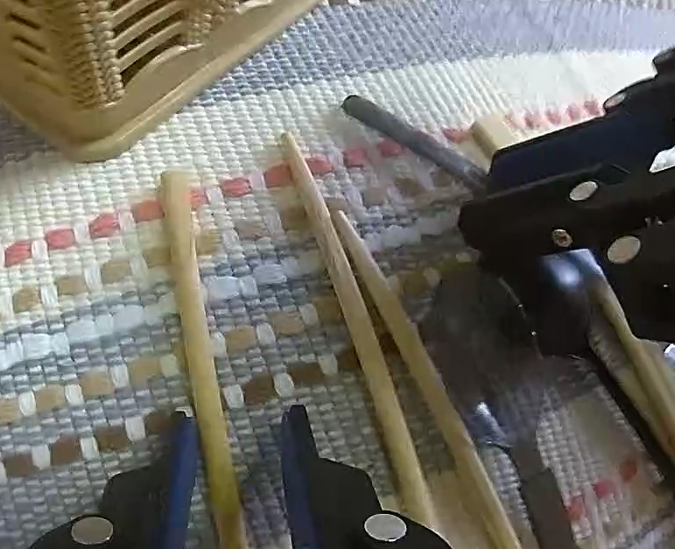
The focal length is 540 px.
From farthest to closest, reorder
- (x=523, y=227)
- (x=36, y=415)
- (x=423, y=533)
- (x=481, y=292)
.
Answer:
(x=481, y=292) → (x=523, y=227) → (x=36, y=415) → (x=423, y=533)

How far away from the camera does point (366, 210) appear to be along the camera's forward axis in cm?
15.7

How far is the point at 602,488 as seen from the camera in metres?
0.145

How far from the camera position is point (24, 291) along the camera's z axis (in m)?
0.124

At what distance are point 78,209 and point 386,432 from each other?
0.103 metres

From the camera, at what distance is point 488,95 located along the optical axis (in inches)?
7.40

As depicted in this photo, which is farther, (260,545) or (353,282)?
(353,282)

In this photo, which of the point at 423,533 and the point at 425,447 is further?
the point at 425,447

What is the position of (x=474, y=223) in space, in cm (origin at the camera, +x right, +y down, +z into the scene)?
(3.8, -1.4, 14.3)

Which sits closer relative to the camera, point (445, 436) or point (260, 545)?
point (260, 545)

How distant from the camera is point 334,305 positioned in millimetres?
144

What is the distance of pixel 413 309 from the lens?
0.489 ft

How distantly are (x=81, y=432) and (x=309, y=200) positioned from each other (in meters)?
0.087

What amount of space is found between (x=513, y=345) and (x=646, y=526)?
8.2 centimetres

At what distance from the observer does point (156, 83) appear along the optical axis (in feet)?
0.459

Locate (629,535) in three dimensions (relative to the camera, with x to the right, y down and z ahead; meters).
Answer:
(0.100, 0.081, 0.142)

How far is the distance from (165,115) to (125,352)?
7.2 centimetres

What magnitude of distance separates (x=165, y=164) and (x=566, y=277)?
0.118 meters

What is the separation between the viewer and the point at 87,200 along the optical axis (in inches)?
5.42

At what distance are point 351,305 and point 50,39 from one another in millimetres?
100

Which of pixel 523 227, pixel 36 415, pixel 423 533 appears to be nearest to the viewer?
pixel 423 533

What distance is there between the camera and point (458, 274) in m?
0.157

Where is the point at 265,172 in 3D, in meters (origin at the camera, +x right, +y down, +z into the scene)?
(-0.020, -0.030, 0.153)
